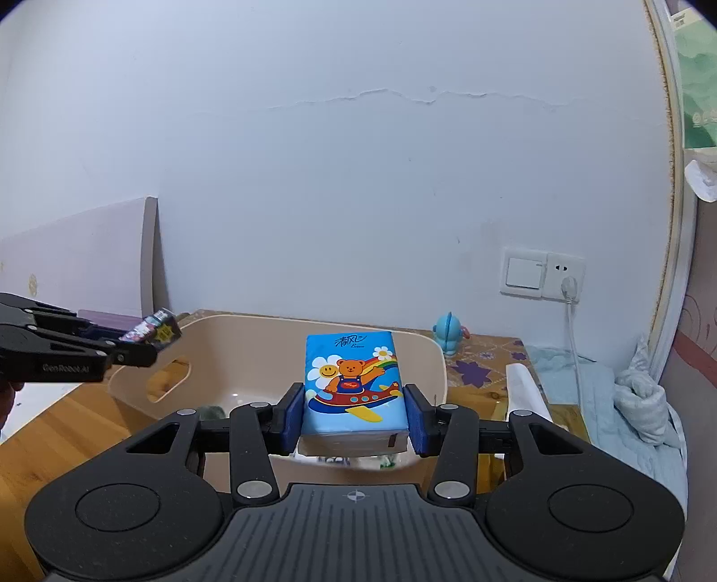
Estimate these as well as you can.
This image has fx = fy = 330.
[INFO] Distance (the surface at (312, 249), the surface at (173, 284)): 402 millimeters
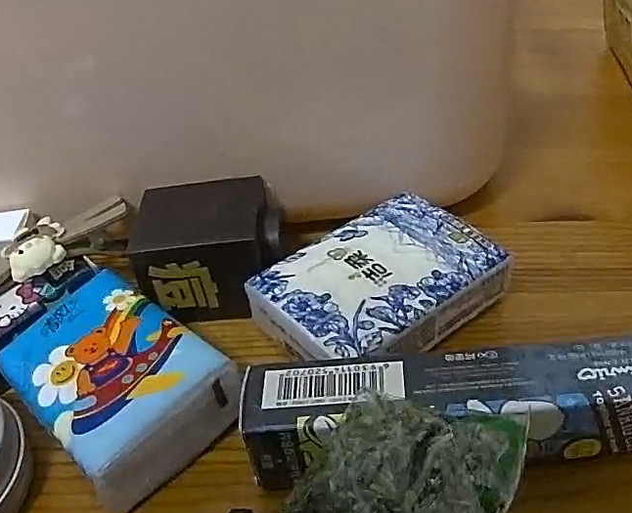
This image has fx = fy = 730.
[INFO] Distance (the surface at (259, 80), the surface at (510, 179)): 111 millimeters
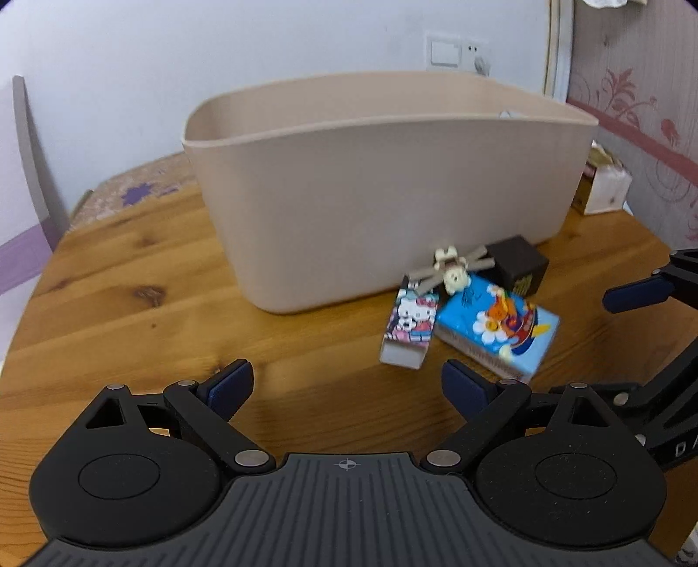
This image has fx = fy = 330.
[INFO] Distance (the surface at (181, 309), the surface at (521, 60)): 884 millimeters
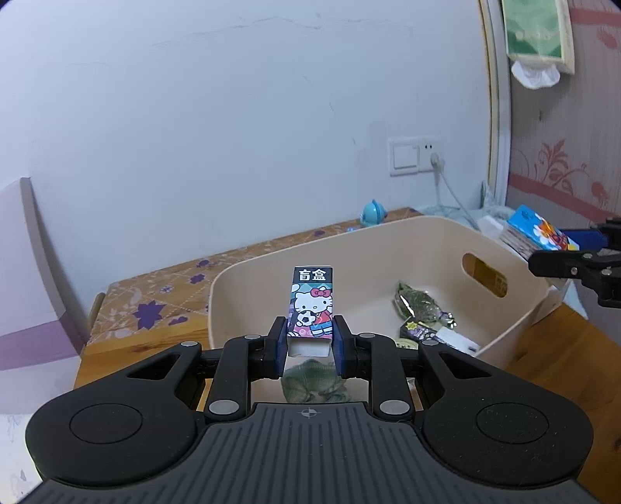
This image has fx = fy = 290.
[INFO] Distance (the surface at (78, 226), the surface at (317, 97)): 559 millimeters
